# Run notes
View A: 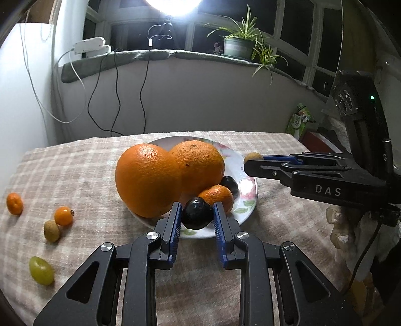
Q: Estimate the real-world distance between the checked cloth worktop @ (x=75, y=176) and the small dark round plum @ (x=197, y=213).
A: 223 millimeters
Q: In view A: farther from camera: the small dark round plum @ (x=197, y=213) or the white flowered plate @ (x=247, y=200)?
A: the white flowered plate
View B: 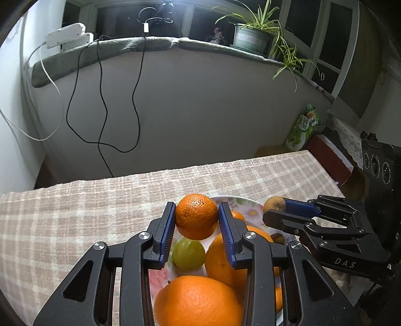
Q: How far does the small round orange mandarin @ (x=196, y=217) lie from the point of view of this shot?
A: 103 millimeters
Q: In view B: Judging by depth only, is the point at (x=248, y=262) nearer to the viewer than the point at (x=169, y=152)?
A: yes
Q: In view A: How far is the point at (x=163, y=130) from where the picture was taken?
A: 624 millimeters
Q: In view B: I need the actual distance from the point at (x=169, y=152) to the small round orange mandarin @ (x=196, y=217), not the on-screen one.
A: 497 millimeters
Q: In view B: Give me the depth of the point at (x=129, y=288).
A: 42 millimeters
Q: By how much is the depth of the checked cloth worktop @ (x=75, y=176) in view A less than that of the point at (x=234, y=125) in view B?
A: 399 millimeters
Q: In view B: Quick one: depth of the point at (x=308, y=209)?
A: 134 millimeters
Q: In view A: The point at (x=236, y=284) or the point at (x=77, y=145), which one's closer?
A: the point at (x=236, y=284)
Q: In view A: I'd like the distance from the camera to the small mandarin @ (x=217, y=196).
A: 149 millimeters
